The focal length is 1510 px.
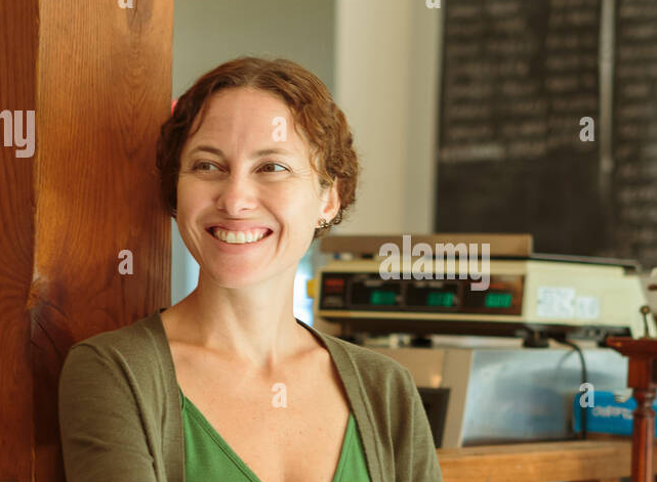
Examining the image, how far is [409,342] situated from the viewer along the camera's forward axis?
296 cm

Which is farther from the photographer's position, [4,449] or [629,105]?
[629,105]

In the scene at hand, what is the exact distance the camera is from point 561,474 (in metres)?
2.44

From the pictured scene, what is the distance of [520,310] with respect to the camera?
104 inches

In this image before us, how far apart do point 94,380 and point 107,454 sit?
3.8 inches

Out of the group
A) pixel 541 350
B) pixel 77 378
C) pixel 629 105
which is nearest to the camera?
pixel 77 378

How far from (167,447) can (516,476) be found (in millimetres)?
863

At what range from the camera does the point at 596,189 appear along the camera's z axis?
477cm

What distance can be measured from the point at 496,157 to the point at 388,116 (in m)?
0.40

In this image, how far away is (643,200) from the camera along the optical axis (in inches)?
184

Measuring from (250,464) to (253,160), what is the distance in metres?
0.34

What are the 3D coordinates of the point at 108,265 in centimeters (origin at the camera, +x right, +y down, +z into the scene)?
(-27, 3, 187)

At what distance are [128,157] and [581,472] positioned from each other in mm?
1015

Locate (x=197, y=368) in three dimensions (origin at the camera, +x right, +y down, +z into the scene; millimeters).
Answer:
(-147, 144, 1710)

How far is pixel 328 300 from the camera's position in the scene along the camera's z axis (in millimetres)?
2833

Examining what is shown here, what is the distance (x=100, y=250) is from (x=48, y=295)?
0.10m

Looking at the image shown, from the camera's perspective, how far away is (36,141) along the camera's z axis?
178 centimetres

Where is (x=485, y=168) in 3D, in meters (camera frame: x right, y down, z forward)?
(0.52, -0.24, 4.98)

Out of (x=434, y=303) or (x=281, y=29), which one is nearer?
(x=434, y=303)

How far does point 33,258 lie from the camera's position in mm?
1768

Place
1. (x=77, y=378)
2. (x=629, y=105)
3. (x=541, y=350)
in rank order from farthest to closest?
(x=629, y=105), (x=541, y=350), (x=77, y=378)

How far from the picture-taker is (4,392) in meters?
1.79

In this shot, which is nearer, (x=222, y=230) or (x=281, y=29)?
(x=222, y=230)
